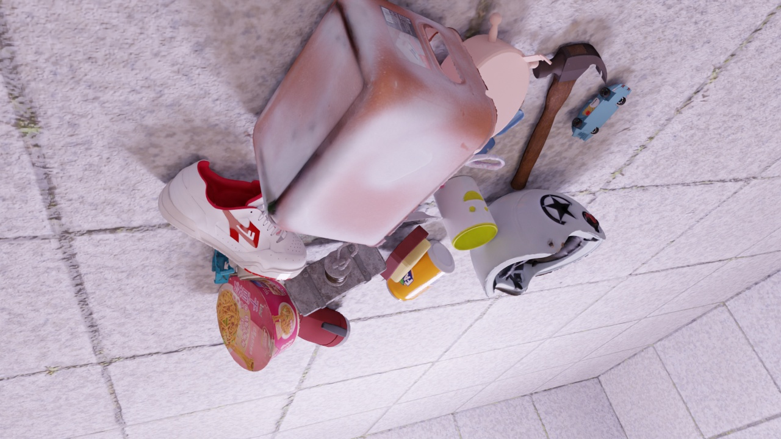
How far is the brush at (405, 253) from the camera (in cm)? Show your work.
Opposite edges: (426, 231), (384, 279)
Real size parallel to the image plane: about 12.1 cm
Size in pixels = sqrt((426 - 384)^2 + (279 - 231)^2) = 64 px
Focal length: about 560 px
Depth = focal length * real size / size in pixels = 560 * 12.1 / 64 = 105.9 cm
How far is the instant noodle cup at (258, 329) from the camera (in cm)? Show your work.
Opposite edges: (258, 279), (258, 371)
Real size parallel to the image plane: about 17.1 cm
Size in pixels = 371 - 279 = 92 px
Depth = focal length * real size / size in pixels = 560 * 17.1 / 92 = 104.1 cm
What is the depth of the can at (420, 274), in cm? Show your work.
Opposite edges: (395, 298), (447, 249)
Real size parallel to the image plane: about 14.9 cm
Size in pixels = sqrt((447 - 395)^2 + (298 - 249)^2) = 71 px
Depth = focal length * real size / size in pixels = 560 * 14.9 / 71 = 117.5 cm
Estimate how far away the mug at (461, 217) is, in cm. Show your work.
Opposite edges: (449, 179), (479, 246)
Real size parallel to the image plane: about 12.9 cm
Size in pixels = sqrt((479 - 449)^2 + (246 - 179)^2) = 73 px
Depth = focal length * real size / size in pixels = 560 * 12.9 / 73 = 99.0 cm
